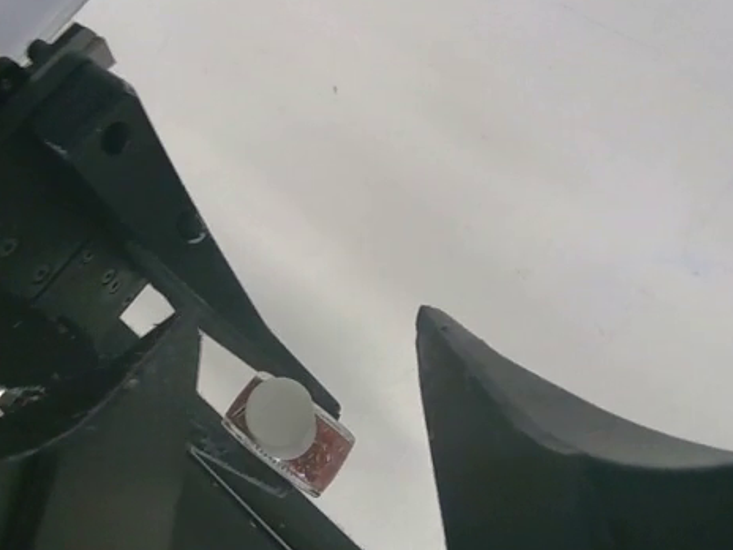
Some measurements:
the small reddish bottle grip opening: 19 millimeters.
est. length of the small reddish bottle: 36 millimeters.
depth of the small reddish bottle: 163 millimeters.
